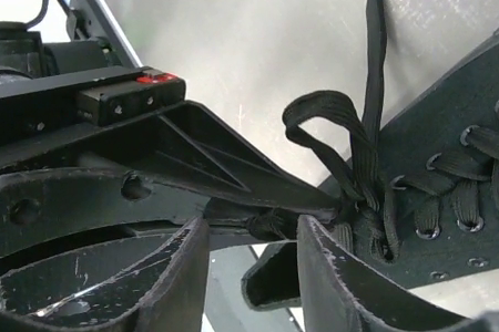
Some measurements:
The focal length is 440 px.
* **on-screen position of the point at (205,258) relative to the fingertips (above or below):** Below
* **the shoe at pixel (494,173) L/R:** Right
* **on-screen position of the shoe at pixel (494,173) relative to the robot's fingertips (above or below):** Above
